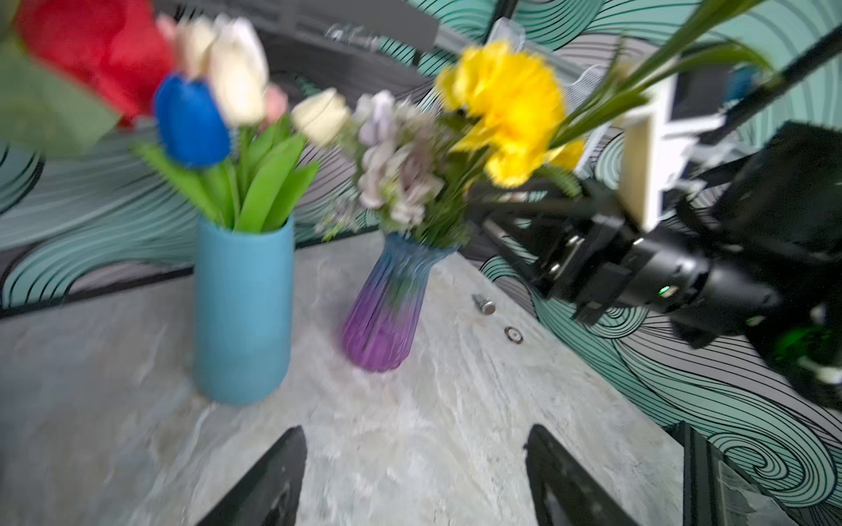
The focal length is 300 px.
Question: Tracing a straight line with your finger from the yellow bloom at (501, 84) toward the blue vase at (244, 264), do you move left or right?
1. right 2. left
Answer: 2

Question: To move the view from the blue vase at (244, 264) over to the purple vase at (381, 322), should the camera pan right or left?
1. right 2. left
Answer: 1

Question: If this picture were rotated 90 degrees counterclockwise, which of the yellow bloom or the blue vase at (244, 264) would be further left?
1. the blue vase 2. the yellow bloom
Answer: 2

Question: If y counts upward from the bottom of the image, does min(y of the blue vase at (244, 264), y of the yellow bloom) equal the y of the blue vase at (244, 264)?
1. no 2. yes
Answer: 2

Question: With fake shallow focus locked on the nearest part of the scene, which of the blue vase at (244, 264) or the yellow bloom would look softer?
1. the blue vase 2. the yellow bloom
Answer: 1

